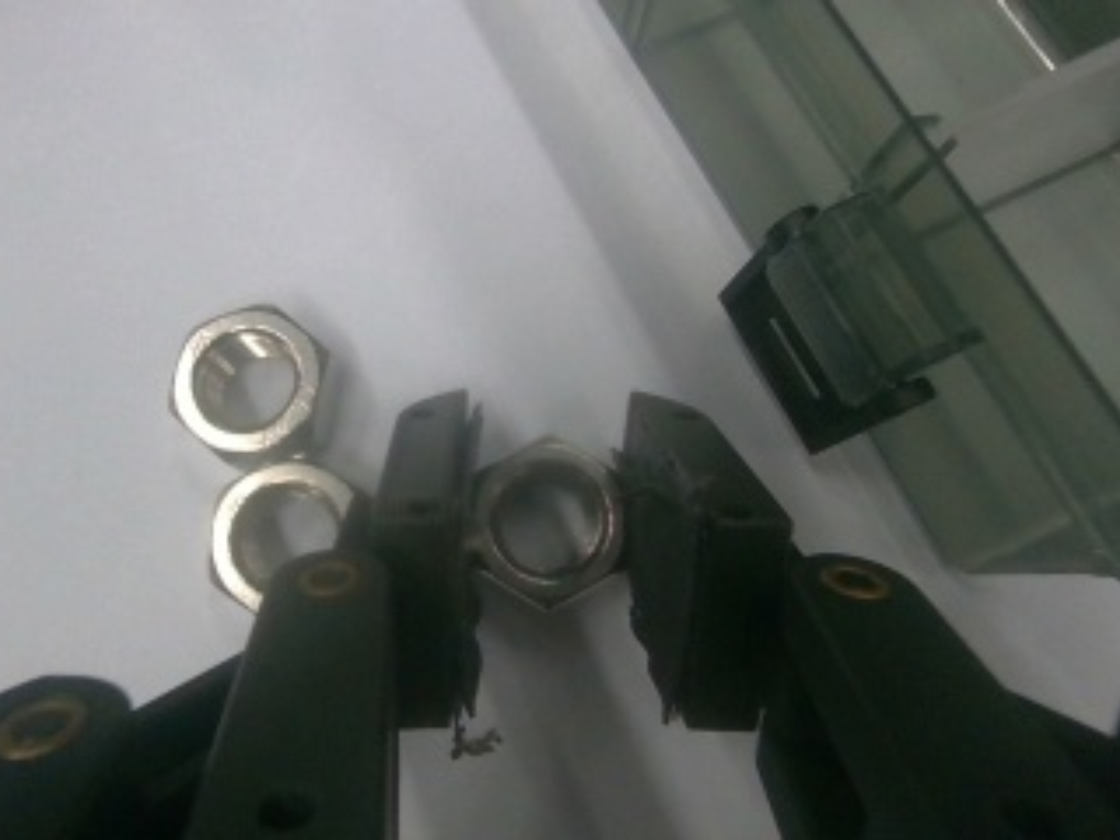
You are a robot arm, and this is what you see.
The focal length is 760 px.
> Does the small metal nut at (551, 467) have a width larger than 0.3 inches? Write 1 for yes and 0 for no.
1
